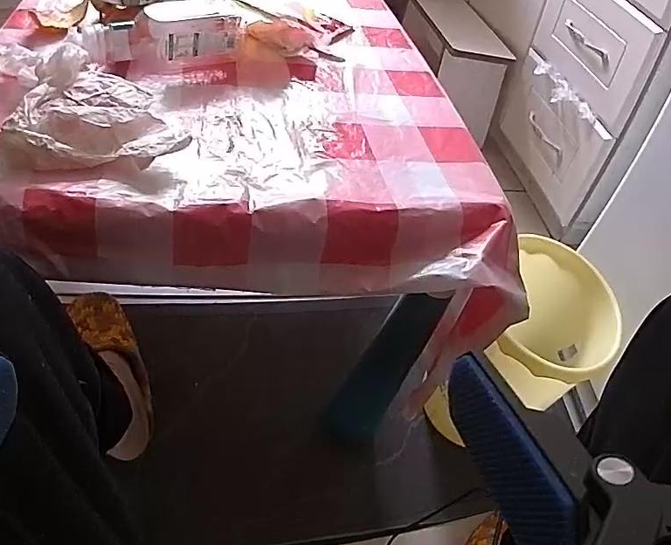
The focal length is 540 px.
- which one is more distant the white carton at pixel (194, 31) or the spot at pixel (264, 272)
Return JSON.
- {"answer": "white carton at pixel (194, 31)"}
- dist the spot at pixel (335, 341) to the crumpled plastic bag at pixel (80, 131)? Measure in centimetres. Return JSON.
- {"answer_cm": 56.9}
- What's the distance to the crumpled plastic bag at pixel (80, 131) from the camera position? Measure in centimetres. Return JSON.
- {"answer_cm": 37.1}
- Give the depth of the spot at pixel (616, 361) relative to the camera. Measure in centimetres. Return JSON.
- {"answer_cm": 73.0}
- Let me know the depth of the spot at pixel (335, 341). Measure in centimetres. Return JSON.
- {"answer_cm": 85.9}
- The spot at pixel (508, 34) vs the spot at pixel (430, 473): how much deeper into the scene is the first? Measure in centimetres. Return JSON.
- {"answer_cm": 43.2}
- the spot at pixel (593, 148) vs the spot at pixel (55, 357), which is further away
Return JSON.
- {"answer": "spot at pixel (593, 148)"}
